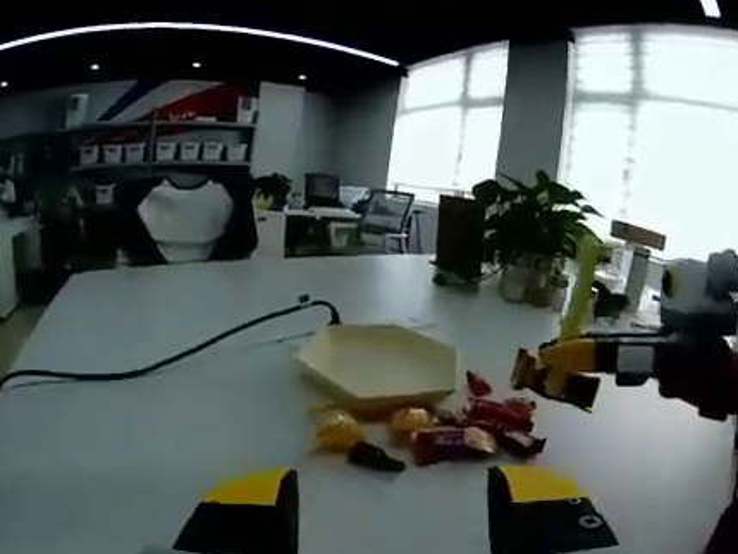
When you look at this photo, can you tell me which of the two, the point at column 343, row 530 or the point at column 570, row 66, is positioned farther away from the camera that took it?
The point at column 570, row 66 is further away.
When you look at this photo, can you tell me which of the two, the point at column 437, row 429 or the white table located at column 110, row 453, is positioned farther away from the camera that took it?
The point at column 437, row 429 is further away.
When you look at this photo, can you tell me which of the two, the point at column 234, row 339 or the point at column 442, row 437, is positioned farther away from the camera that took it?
The point at column 234, row 339 is further away.
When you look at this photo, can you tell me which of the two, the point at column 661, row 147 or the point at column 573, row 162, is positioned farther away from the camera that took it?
The point at column 573, row 162 is further away.
